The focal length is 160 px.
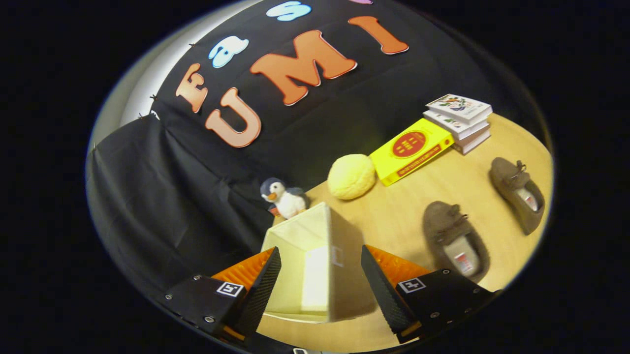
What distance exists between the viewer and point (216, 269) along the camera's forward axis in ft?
2.007

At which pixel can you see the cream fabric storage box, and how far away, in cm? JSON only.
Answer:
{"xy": [315, 260], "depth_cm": 40.7}

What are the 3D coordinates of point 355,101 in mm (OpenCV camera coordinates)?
(148, -394, 586)

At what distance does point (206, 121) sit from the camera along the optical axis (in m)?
0.673

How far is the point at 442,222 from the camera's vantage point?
221 mm

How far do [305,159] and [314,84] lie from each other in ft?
1.348

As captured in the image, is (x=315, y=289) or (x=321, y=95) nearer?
(x=315, y=289)

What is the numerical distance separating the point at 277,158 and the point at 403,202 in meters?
0.640

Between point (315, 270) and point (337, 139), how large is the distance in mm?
601

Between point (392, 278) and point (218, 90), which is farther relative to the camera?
point (218, 90)

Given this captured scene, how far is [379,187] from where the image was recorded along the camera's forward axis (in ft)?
1.595

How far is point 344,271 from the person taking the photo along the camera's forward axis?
0.698 feet

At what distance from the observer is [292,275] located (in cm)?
35.2

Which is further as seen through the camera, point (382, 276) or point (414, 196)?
point (414, 196)

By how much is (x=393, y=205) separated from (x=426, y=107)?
571 millimetres

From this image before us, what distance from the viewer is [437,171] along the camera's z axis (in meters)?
0.371

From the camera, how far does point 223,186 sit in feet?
2.899

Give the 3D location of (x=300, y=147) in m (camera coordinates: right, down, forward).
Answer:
(-0.090, -0.195, 0.751)

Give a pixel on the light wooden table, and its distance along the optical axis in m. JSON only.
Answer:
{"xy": [393, 216], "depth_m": 0.369}
